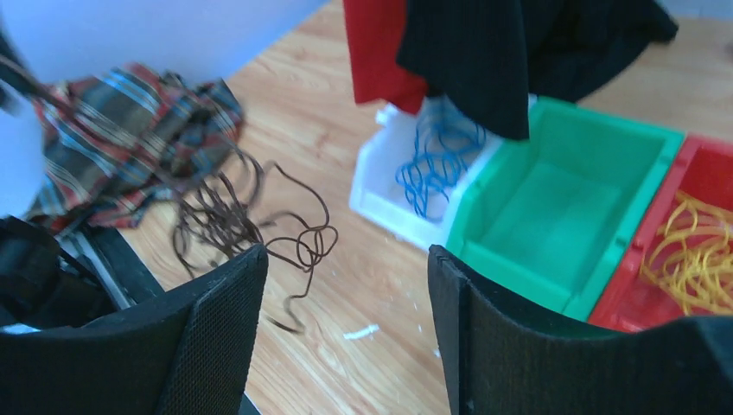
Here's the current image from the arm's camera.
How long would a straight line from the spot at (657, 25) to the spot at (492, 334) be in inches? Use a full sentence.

The direct distance between the spot at (657, 25) and the spot at (492, 334) works out to 22.6 inches.

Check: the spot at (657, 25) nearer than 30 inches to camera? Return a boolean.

True

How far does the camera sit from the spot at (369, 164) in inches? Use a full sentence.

In this image, the depth of the spot at (369, 164) is roughly 15.2 inches.

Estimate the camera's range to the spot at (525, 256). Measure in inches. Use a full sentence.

From the lens, the spot at (525, 256) is about 13.8 inches away.

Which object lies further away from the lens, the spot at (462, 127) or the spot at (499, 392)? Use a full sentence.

When the spot at (462, 127) and the spot at (499, 392) are compared by camera distance, the farther is the spot at (462, 127).

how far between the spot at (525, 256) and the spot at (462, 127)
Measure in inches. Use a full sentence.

Taking depth into account, the spot at (525, 256) and the spot at (462, 127) are 6.9 inches apart.

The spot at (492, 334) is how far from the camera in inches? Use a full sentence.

The z-distance from the camera to the spot at (492, 334) is 3.0 inches.

